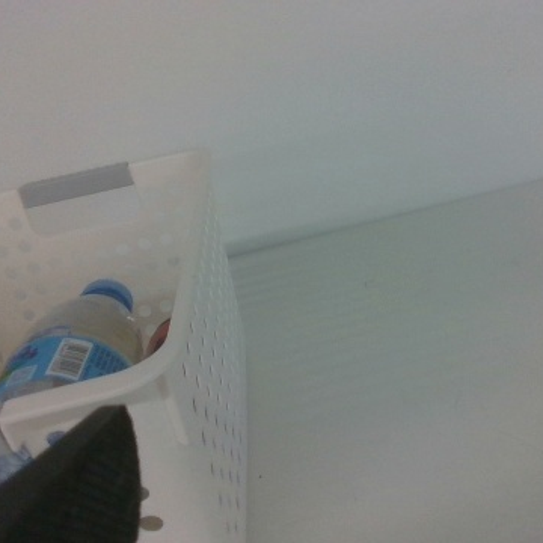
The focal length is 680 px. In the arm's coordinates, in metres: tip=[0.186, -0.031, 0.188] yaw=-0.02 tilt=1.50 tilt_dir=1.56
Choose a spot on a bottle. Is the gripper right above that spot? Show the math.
Bottle: pixel (83, 344)
Going straight down, the gripper lands: below the image
Error right in the image: about -0.147 m
Error up in the image: about 0.211 m
Image right, in the arm's axes = (cos(yaw), sin(yaw)) = (cos(-0.02), sin(-0.02)) = (1.000, -0.020)
Image up, in the arm's axes = (-sin(yaw), cos(yaw)) = (0.020, 1.000)
Move = error right * image right + error up * image up = -0.147 * (1.000, -0.020) + 0.211 * (0.020, 1.000) = (-0.143, 0.214) m
Goal = tip + move = (0.186, -0.031) + (-0.143, 0.214) = (0.043, 0.183) m
Distance to move = sqrt((-0.143)^2 + 0.214^2) = 0.257 m
Lined up (within 0.02 m)? 0.257 >= 0.02, so no
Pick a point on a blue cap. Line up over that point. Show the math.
Blue cap: pixel (107, 287)
Going straight down, the gripper lands: below the image
Error right in the image: about -0.173 m
Error up in the image: about 0.323 m
Image right, in the arm's axes = (cos(yaw), sin(yaw)) = (cos(-0.02), sin(-0.02)) = (1.000, -0.020)
Image up, in the arm's axes = (-sin(yaw), cos(yaw)) = (0.020, 1.000)
Move = error right * image right + error up * image up = -0.173 * (1.000, -0.020) + 0.323 * (0.020, 1.000) = (-0.167, 0.326) m
Goal = tip + move = (0.186, -0.031) + (-0.167, 0.326) = (0.019, 0.295) m
Distance to move = sqrt((-0.167)^2 + 0.326^2) = 0.366 m
Lined up already (within 0.02 m)? 0.366 >= 0.02, so no
